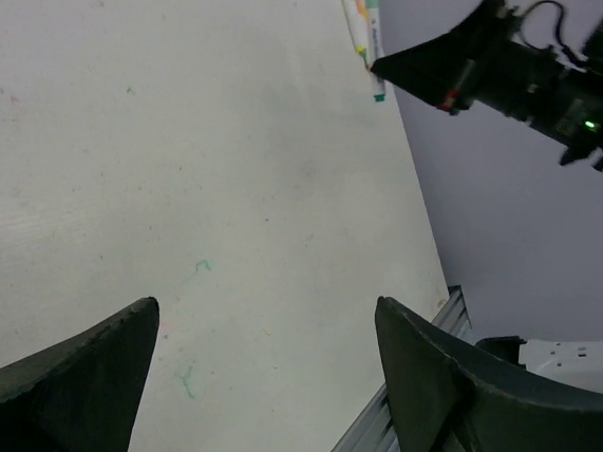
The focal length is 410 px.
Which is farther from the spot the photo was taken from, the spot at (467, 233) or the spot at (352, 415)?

spot at (467, 233)

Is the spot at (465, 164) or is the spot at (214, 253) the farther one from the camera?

spot at (465, 164)

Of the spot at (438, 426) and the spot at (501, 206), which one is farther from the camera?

spot at (501, 206)

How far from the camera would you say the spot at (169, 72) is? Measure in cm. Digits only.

34.9

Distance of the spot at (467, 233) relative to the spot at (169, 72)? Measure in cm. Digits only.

65.1

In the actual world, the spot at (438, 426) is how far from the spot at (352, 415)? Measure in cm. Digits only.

41.5

